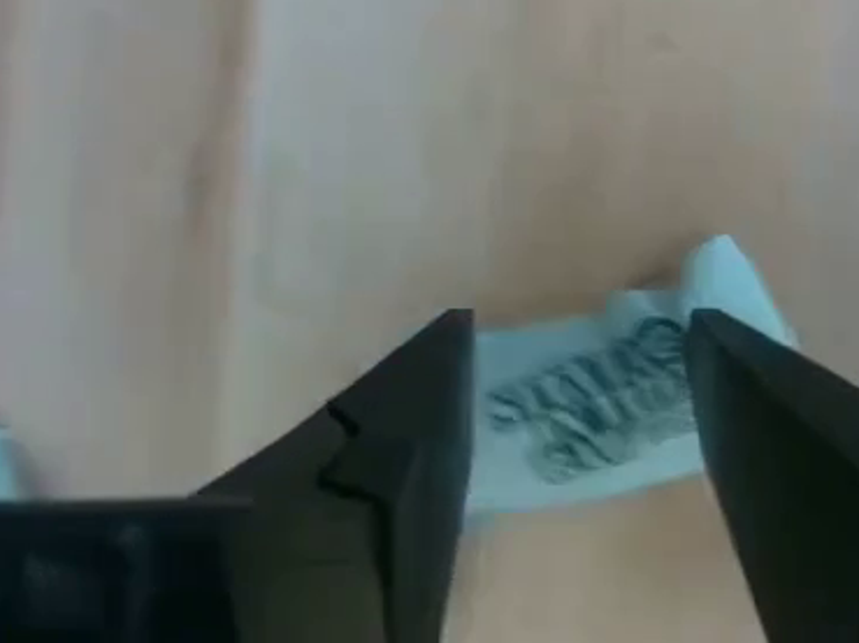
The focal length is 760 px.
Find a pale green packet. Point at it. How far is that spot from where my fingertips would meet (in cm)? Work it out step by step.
Where the fingertips would meet: at (600, 350), depth ≈ 10.9 cm
Pale green packet: at (586, 425), depth ≈ 11.2 cm
Ahead = object depth - fingertip depth = 11.2 - 10.9 = 0.3 cm
Right of the fingertips ≈ -0.2 cm
Down from the fingertips ≈ 1.2 cm
Distance = √(ahead² + right² + down²) = √(0.3² + (-0.2)² + 1.2²) = 1.3 cm
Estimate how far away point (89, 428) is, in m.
0.129
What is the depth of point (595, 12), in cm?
12.0
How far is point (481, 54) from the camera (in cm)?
12.2
